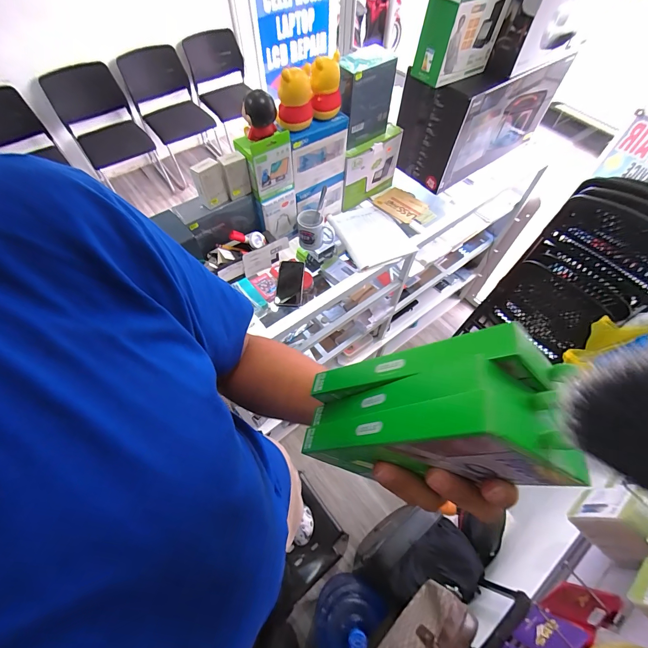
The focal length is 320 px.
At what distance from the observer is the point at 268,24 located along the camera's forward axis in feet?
7.005

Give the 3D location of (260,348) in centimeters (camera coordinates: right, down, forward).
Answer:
(-8.0, 3.1, 40.5)

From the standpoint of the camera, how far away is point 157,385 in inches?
7.72

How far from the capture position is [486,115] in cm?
100.9

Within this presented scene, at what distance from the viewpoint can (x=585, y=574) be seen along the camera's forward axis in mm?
693

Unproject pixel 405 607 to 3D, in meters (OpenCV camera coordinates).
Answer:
(0.228, 0.791, 0.896)

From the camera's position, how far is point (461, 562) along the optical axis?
0.976 m

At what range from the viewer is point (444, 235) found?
132.7 cm

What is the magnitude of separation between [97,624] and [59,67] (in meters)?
2.751

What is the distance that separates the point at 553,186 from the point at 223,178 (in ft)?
4.919

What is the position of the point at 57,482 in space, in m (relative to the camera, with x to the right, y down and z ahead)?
(-0.118, 0.070, 0.142)

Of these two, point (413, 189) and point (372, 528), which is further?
point (372, 528)

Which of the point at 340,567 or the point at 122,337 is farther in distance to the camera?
the point at 340,567

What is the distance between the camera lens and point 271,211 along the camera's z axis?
2.929ft

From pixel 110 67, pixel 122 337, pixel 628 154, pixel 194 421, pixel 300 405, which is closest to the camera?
pixel 122 337

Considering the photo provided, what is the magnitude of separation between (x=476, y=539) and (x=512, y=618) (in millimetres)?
315

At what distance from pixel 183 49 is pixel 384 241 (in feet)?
6.872

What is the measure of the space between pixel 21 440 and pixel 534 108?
1622 millimetres

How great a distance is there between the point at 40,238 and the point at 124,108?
2.637m

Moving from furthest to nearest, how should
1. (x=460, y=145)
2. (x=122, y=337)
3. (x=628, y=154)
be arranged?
(x=628, y=154)
(x=460, y=145)
(x=122, y=337)

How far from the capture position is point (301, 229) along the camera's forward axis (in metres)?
0.960

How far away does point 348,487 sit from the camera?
5.310ft

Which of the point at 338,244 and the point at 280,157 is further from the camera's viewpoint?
the point at 338,244
